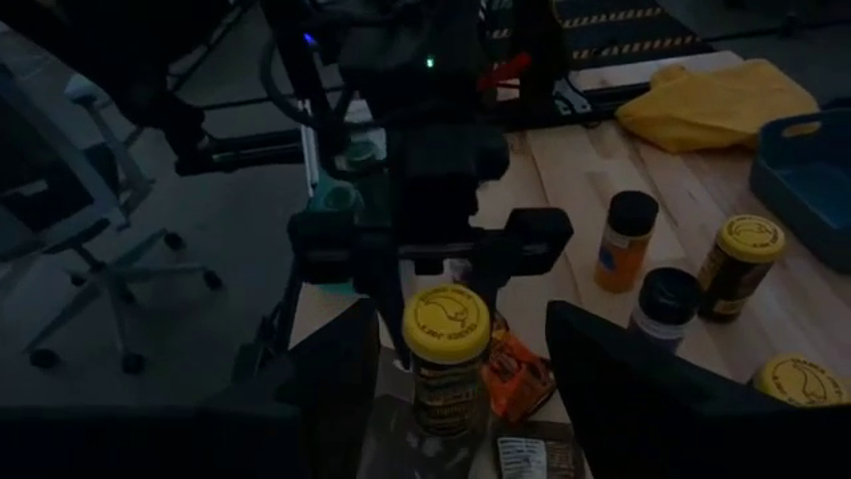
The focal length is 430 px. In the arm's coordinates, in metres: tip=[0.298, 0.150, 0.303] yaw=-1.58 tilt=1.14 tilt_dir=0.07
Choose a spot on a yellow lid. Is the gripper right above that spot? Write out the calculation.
Yellow lid: at (447, 317)
Going straight down, the gripper lands: below the image
Error right in the image ≈ -0.021 m
Error up in the image ≈ 0.077 m
Image right, in the arm's axes = (cos(yaw), sin(yaw)) = (cos(-1.58), sin(-1.58)) = (-0.009, -1.000)
Image up, in the arm's axes = (-sin(yaw), cos(yaw)) = (1.000, -0.009)
Move = error right × image right + error up × image up = -0.021 × (-0.009, -1.000) + 0.077 × (1.000, -0.009) = (0.077, 0.020) m
Target = tip + move = (0.298, 0.150) + (0.077, 0.020) = (0.375, 0.170) m
Distance to move = √(0.077² + 0.020²) = 0.080 m
Lined up (within 0.02 m)? 0.080 ≥ 0.02, so no
